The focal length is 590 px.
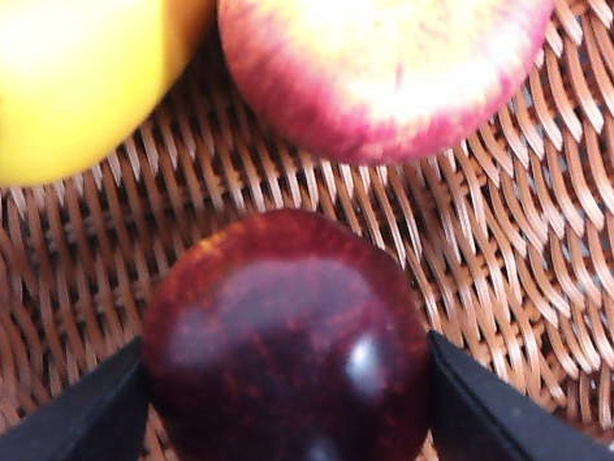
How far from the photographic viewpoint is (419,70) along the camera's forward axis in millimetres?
107

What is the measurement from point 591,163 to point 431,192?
4.2cm

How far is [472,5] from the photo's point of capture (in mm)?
106

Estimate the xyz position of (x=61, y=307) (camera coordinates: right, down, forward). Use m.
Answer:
(-0.065, 0.021, 0.156)

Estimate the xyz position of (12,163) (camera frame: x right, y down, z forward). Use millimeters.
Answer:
(-51, -12, 101)

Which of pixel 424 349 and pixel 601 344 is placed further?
pixel 601 344

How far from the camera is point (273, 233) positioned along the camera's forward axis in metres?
0.107

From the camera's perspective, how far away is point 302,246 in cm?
10.5

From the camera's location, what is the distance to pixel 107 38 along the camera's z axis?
11.0 centimetres

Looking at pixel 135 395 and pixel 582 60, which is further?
pixel 582 60

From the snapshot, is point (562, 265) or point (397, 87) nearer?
point (397, 87)

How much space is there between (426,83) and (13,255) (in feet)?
0.370

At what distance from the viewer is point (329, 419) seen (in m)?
0.095

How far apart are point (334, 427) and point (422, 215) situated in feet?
0.284

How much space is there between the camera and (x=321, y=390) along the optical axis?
9.5cm

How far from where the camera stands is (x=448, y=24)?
4.18 inches

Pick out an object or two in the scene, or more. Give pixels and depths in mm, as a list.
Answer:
- wicker basket [592, 223]: 148 mm
- plum [286, 366]: 95 mm
- banana [47, 52]: 100 mm
- apple [390, 20]: 106 mm

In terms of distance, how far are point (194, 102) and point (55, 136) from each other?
0.062m
